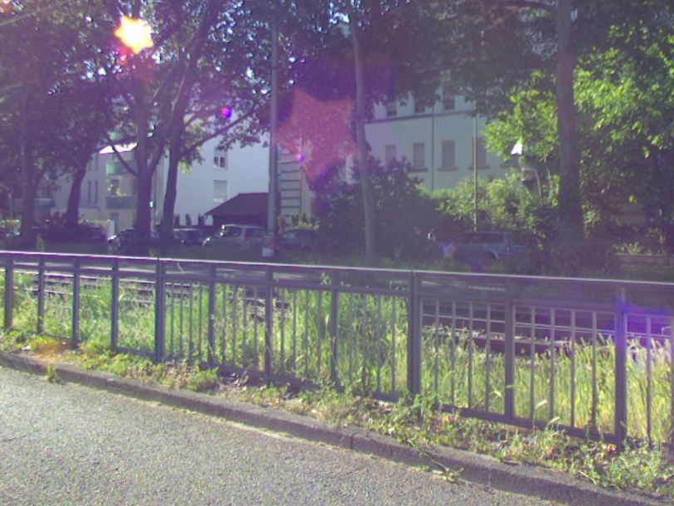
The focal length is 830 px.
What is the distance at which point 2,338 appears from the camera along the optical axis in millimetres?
8979

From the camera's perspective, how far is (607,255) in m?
22.0

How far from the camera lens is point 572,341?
1106cm

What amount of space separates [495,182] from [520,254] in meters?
21.4

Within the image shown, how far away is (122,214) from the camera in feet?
242

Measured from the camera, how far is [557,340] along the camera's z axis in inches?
444

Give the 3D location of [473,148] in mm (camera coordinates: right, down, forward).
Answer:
(8229, -6037, 48528)

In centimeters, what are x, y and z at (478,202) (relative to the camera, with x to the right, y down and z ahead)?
(808, -276, 4614)

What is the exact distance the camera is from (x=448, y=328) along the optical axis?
1259 centimetres

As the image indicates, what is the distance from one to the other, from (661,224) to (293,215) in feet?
84.5

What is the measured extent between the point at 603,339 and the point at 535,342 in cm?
91

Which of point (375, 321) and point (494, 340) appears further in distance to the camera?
point (494, 340)

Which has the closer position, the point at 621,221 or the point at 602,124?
the point at 602,124

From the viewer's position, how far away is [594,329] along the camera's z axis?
12549mm

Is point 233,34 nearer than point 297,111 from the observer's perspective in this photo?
No

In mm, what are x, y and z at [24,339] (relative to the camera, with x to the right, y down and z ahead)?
(-3250, 867, 8891)

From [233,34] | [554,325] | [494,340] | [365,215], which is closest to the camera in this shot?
[494,340]

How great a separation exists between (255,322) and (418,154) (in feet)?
146

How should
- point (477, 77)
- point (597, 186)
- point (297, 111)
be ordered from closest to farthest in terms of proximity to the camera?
point (477, 77), point (297, 111), point (597, 186)

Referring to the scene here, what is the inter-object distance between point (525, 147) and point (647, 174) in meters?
8.17

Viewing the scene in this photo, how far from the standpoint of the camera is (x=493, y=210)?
44.6 m

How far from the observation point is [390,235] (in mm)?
29312

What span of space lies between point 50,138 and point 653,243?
103ft
